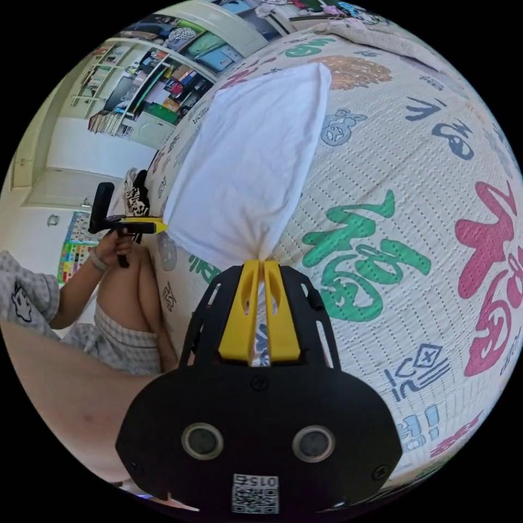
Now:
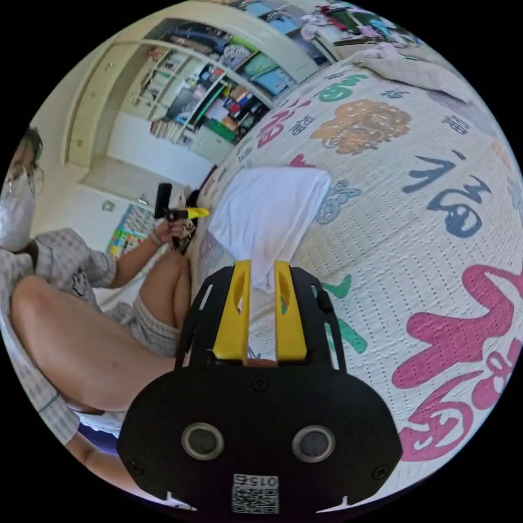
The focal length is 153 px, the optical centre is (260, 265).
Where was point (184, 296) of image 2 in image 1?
[151, 290]
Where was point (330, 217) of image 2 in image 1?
[342, 139]
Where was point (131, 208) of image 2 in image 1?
[76, 217]
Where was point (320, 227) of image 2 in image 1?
[332, 149]
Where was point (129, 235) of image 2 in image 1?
[79, 245]
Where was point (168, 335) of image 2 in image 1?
[145, 344]
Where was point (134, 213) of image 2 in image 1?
[80, 220]
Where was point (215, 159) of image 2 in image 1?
[158, 143]
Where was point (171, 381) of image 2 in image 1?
on the gripper
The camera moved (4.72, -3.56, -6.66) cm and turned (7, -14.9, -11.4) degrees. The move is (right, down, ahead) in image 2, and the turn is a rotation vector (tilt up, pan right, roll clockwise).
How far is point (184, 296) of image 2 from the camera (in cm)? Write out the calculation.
Same point in image 1: (151, 290)
Lens distortion: too large to triangulate
Depth by eye ≈ 47.1 cm
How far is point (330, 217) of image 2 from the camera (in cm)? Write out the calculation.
Same point in image 1: (342, 139)
Lens distortion: too large to triangulate
Depth by eye ≈ 15.8 cm
